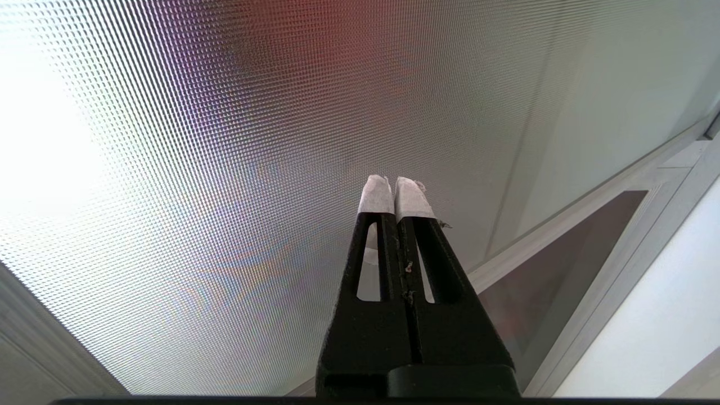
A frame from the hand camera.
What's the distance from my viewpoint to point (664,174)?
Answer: It's 43.7 cm away.
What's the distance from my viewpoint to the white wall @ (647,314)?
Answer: It's 56.3 cm away.
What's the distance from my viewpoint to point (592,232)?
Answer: It's 50.9 cm away.
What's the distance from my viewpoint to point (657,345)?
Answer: It's 54.3 cm away.
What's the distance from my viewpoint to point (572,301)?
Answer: It's 62.1 cm away.
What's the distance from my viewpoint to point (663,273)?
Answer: It's 52.8 cm away.
